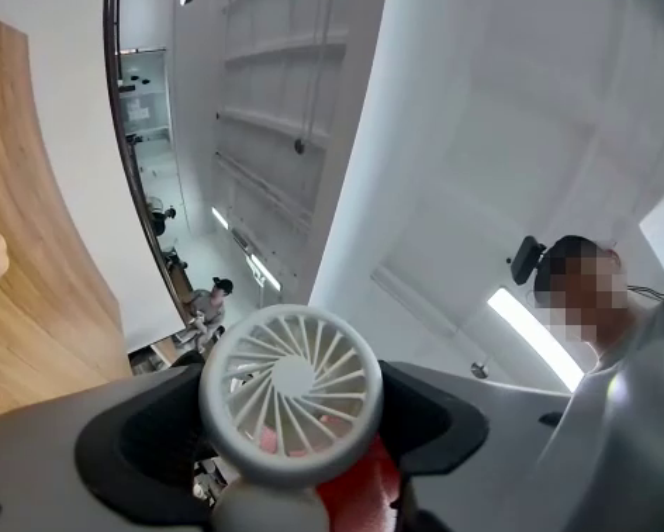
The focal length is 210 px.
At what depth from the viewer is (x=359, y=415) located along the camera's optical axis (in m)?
0.071

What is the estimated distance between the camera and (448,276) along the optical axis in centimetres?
269.2

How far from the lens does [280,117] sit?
10.911ft

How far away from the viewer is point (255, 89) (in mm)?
3388

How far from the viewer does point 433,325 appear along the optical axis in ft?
9.711

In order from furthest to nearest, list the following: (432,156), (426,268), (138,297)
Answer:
1. (426,268)
2. (432,156)
3. (138,297)

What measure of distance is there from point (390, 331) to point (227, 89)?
635.7 centimetres

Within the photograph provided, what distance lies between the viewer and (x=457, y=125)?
1971mm

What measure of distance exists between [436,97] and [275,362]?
8.259 ft

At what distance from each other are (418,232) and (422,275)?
588 millimetres

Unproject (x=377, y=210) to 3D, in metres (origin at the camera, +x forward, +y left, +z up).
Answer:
(2.084, -0.457, 0.542)

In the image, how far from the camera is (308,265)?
2.039 metres

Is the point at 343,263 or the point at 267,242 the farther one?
the point at 267,242

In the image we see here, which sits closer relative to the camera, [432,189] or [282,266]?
[432,189]

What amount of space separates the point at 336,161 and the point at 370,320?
9.611 ft

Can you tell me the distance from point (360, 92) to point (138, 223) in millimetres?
1311

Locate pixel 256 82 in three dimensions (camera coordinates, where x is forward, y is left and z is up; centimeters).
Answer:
(328.7, 133.9, 372.4)

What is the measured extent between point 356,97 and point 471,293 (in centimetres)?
252.6

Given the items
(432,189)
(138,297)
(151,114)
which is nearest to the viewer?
(138,297)

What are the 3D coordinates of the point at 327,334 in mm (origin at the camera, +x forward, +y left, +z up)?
(90, 2, -29)

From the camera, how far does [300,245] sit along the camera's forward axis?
4.197 m

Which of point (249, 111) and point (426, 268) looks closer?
point (426, 268)

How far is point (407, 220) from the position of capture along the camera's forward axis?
283.5 cm
